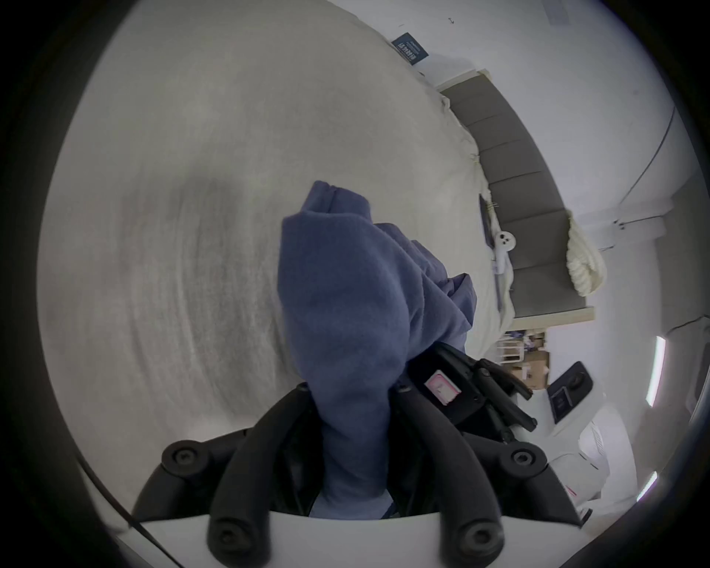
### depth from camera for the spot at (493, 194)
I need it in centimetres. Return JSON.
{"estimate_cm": 60.3}

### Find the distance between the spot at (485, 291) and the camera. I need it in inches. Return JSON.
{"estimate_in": 16.4}

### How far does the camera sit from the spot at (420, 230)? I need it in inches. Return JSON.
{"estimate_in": 9.0}

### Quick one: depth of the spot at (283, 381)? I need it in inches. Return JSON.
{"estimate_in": 3.9}

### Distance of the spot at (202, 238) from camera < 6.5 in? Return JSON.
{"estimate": true}

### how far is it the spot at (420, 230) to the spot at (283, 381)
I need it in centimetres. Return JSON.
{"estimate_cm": 20.5}

